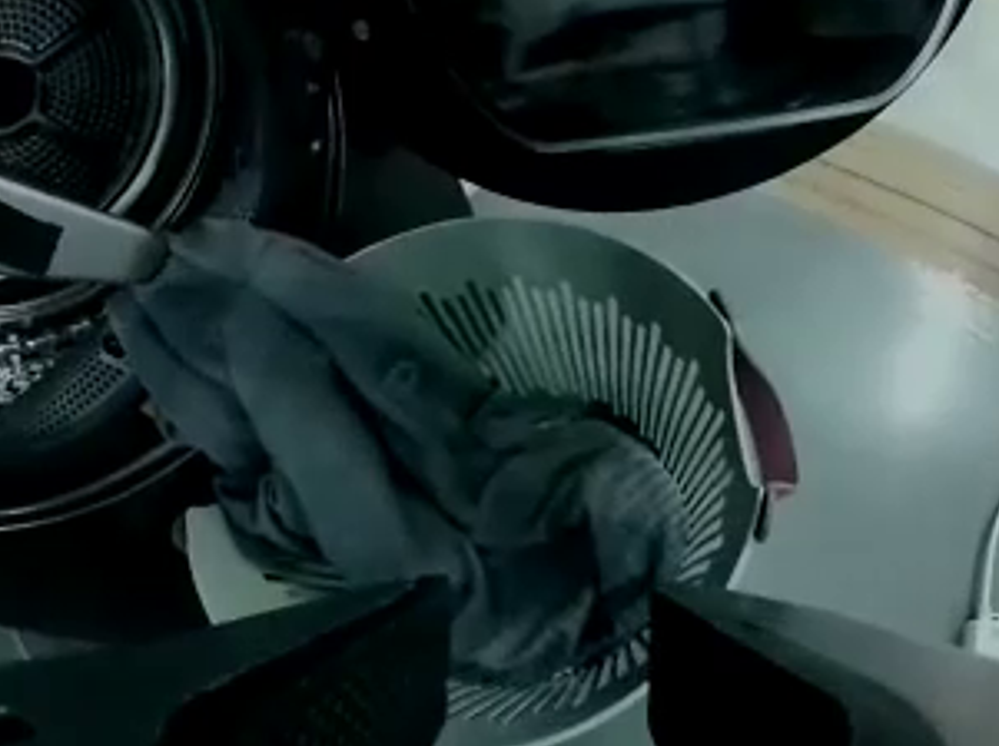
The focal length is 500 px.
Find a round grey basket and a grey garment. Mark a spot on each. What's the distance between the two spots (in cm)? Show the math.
Round grey basket: pixel (559, 310), depth ≈ 41.6 cm
Grey garment: pixel (366, 452), depth ≈ 32.4 cm
Offset across the image ≈ 16.7 cm
Depth offset = 41.6 - 32.4 = 9.2 cm
Straight-line distance = sqrt(offset across the image^2 + depth offset^2) = sqrt(16.7^2 + 9.2^2) = 19.1 cm
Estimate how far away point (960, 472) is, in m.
0.46
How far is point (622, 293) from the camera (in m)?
0.36
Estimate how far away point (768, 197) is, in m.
0.74
